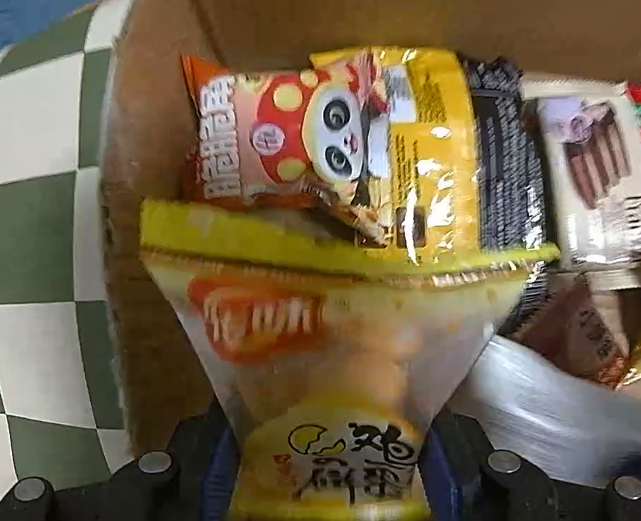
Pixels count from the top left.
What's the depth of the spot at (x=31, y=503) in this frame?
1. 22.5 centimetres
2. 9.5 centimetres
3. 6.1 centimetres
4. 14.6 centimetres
3
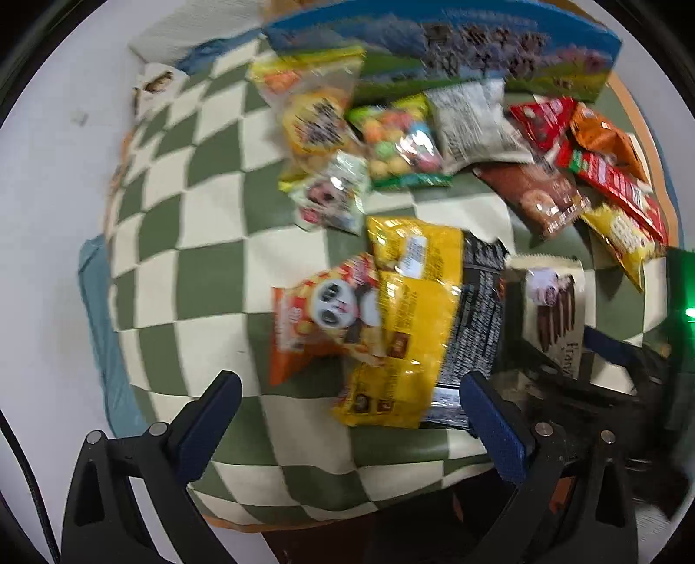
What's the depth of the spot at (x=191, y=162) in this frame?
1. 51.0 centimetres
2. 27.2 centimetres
2
